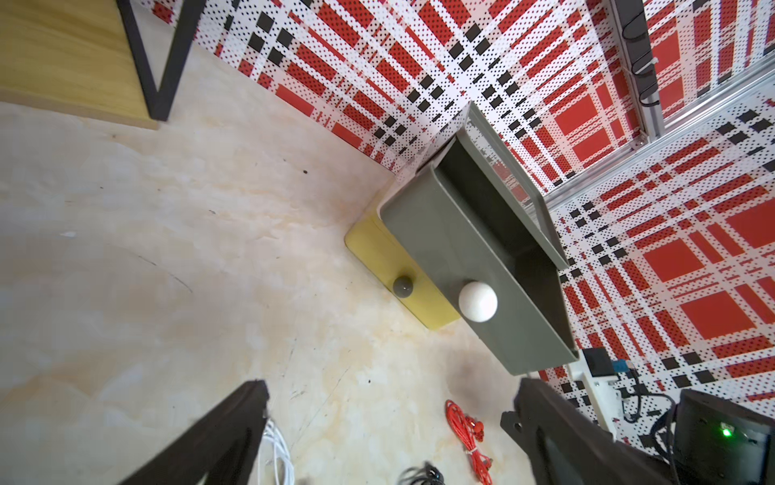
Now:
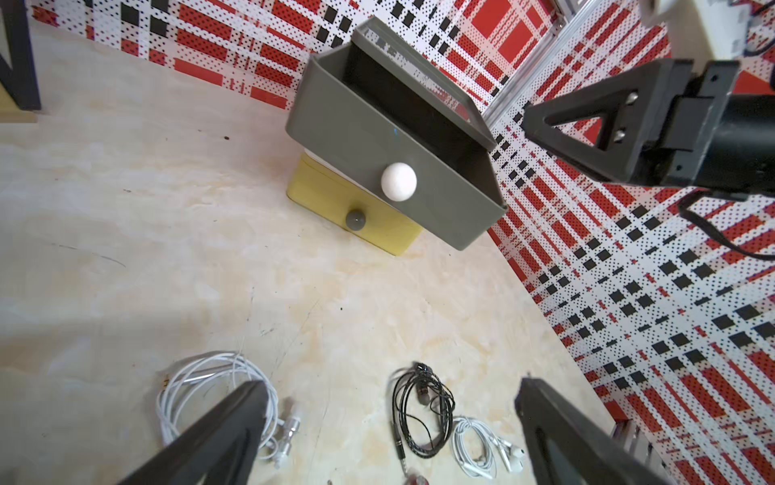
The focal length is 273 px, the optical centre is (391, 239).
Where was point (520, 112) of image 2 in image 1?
[579, 209]
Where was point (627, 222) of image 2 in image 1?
[675, 364]
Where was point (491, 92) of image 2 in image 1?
[553, 182]
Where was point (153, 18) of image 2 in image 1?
[273, 49]
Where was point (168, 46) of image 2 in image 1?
[278, 73]
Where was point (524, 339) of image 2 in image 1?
hidden
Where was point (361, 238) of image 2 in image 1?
[402, 303]
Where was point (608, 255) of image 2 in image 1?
[646, 391]
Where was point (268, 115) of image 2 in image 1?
[342, 153]
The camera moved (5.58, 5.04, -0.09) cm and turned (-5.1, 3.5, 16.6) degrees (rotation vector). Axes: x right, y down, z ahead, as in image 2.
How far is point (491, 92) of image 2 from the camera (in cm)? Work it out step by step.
Match in image 1: (553, 182)
Lens distortion: small, but non-square pixels can throw off triangulation
Depth by eye ≈ 75.1 cm
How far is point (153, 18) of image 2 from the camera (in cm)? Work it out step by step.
Match in image 1: (273, 49)
Lens distortion: small, but non-square pixels can throw off triangulation
Depth by eye ≈ 39.7 cm
